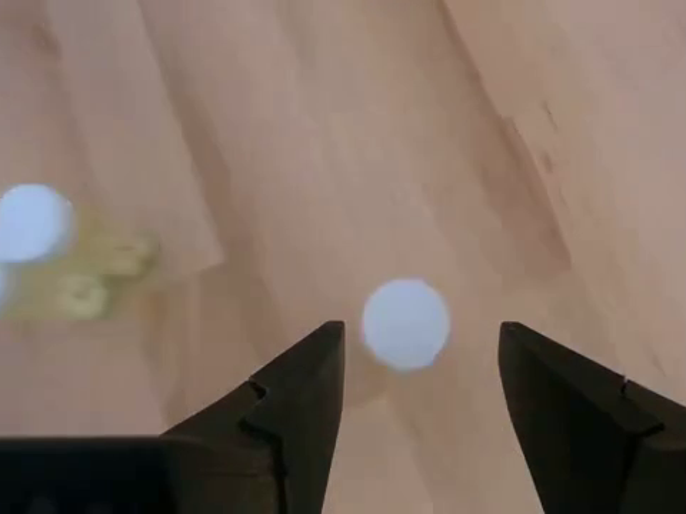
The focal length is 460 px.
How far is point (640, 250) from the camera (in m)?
0.200
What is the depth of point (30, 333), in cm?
20.9
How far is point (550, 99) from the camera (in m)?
0.215
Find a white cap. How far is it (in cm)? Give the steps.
Position in the image: (26, 226)
Endpoints: (27, 184), (27, 261)
Size in pixels = 261 − 184 = 77 px
Physical size ≈ 2.6 cm
Distance from the camera = focal length × physical size / size in pixels = 460 × 2.6 / 77 = 15.5 cm
